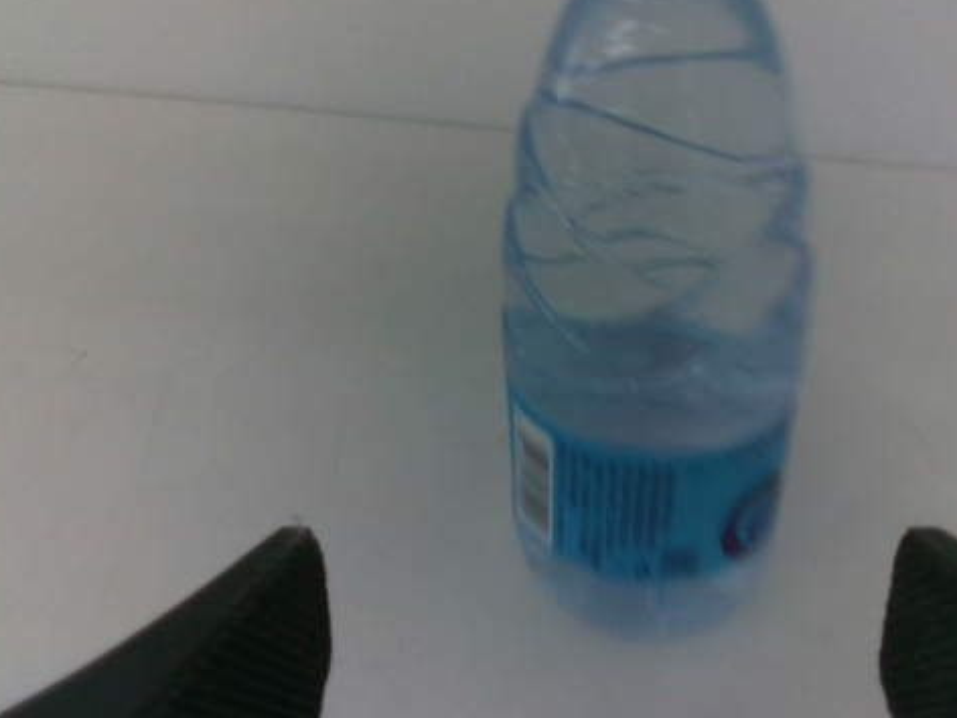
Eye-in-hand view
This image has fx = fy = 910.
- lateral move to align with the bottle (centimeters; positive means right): +1.5
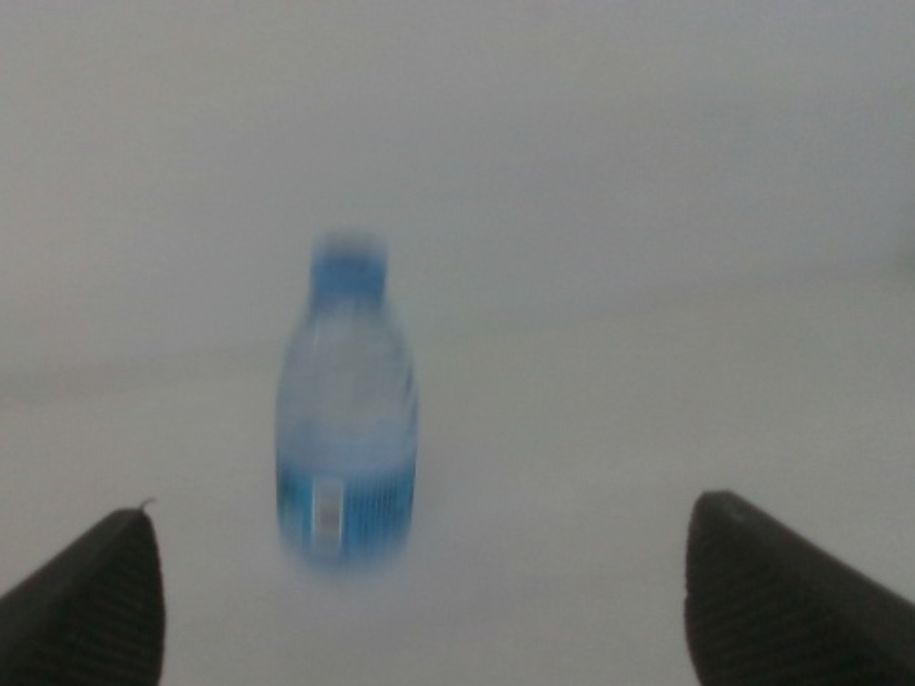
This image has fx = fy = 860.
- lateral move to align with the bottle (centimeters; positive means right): -1.7
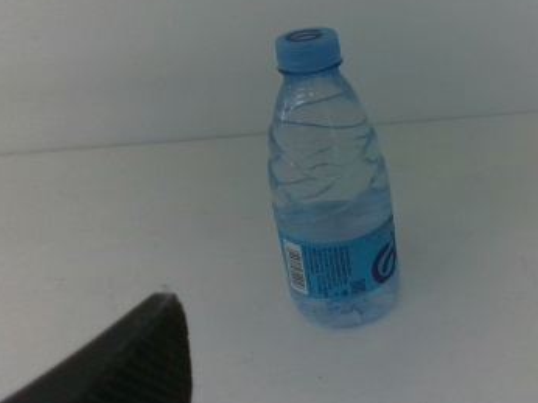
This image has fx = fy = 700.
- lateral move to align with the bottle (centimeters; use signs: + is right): -2.3
